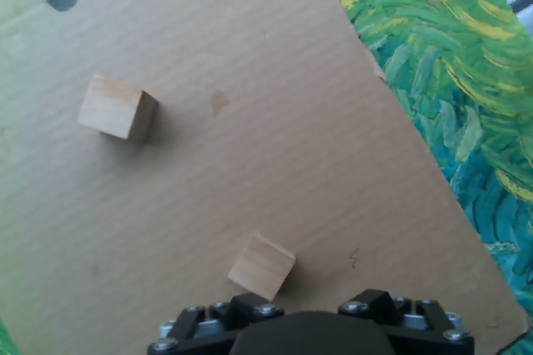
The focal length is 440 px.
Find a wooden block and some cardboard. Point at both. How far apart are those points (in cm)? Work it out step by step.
Wooden block: pixel (119, 106), depth ≈ 25.8 cm
Cardboard: pixel (283, 153), depth ≈ 29.4 cm
Offset in the image plane ≈ 9.5 cm
Depth offset = 29.4 − 25.8 = 3.6 cm
Straight-line distance = √(offset in the image plane² + depth offset²) = √(9.5² + 3.6²) = 10.2 cm
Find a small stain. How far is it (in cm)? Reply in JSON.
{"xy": [220, 102], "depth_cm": 29.3}
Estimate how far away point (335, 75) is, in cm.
30.0
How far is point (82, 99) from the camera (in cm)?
28.7
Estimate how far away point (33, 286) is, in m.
0.281
